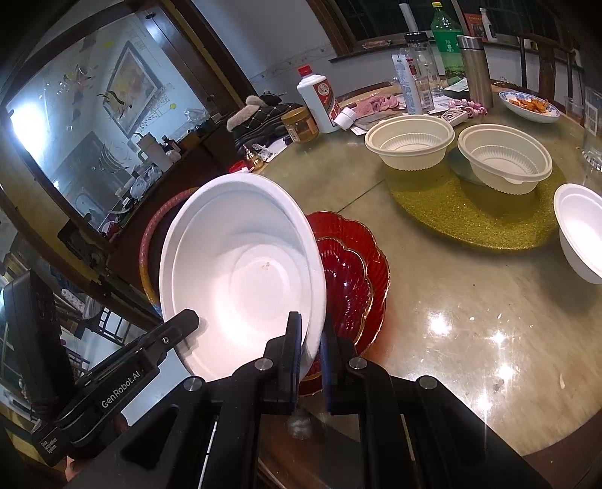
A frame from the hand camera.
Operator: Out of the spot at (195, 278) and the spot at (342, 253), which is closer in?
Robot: spot at (195, 278)
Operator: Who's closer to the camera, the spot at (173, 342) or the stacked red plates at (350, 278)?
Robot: spot at (173, 342)
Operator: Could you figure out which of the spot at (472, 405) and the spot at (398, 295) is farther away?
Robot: spot at (398, 295)
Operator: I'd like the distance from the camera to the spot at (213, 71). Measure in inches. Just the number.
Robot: 44.0
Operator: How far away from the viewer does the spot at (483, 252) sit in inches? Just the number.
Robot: 8.6
